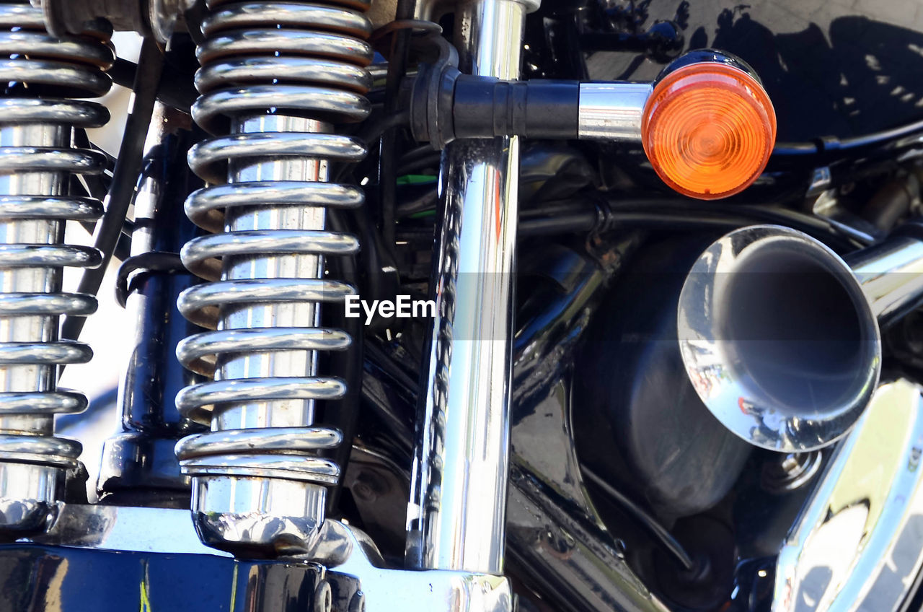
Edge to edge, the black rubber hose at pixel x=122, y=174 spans 13 mm.
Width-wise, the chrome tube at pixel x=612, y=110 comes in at 29 mm.
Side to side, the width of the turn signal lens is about 65 mm.
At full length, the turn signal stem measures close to 176 mm.
